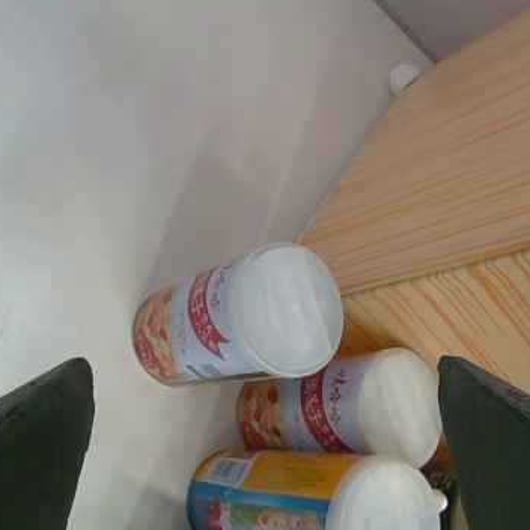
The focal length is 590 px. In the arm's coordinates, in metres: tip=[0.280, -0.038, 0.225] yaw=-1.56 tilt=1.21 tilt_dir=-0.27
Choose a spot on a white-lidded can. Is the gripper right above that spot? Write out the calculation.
White-lidded can: at (259, 315)
Going straight down, the gripper lands at: (35, 413)
Gap right in the image ≈ 0.068 m
Gap up in the image ≈ 0.042 m
Image right, in the arm's axes = (cos(yaw), sin(yaw)) = (cos(-1.56), sin(-1.56)) = (0.011, -1.000)
Image up, in the arm's axes = (-sin(yaw), cos(yaw)) = (1.000, 0.011)
Move = gap right × image right + gap up × image up = 0.068 × (0.011, -1.000) + 0.042 × (1.000, 0.011) = (0.043, -0.068) m
Goal = tip + move = (0.280, -0.038) + (0.043, -0.068) = (0.323, -0.106) m
Length of the move = √(0.043² + (-0.068)²) = 0.080 m
Lined up (within 0.02 m)? 0.080 ≥ 0.02, so no
